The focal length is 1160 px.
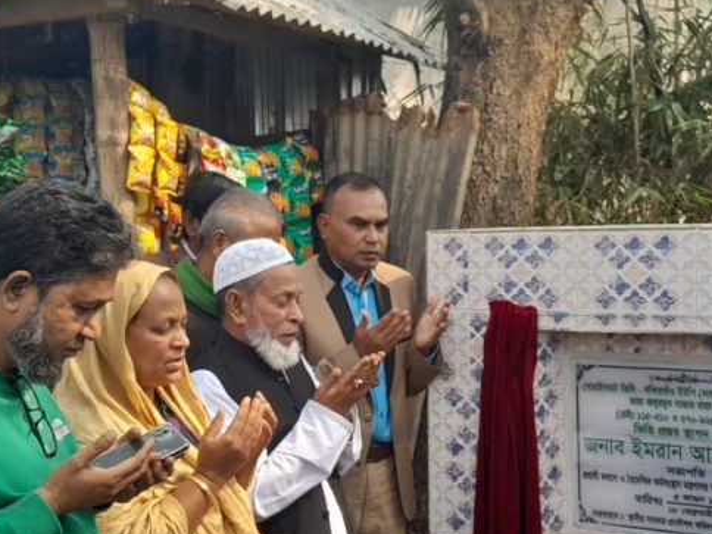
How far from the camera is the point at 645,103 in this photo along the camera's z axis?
23.5 ft

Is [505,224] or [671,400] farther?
[505,224]

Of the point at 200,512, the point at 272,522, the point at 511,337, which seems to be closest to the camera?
the point at 200,512

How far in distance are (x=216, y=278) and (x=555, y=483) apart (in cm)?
133

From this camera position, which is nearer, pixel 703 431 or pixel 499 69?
pixel 703 431

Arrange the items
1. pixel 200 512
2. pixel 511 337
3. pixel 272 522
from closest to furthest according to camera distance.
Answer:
pixel 200 512, pixel 272 522, pixel 511 337

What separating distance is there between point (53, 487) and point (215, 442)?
62 centimetres

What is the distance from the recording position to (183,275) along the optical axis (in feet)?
11.6

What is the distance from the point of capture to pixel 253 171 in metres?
5.80

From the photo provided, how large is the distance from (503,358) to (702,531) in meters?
0.83

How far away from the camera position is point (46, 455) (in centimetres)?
220

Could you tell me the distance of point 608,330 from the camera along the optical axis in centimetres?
363

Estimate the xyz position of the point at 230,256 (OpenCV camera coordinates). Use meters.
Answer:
(-0.35, -0.03, 3.29)

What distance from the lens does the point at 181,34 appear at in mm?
6566

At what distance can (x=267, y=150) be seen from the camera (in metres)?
6.06

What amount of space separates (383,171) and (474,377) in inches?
57.4

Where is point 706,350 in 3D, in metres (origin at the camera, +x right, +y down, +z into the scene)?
(1.08, 0.26, 3.50)

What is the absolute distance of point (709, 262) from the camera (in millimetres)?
3443

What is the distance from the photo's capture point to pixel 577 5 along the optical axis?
18.8 ft

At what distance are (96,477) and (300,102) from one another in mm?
5067

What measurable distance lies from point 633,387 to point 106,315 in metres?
1.78

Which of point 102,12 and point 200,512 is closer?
point 200,512

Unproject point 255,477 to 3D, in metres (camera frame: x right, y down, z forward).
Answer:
(-0.27, 0.56, 3.10)
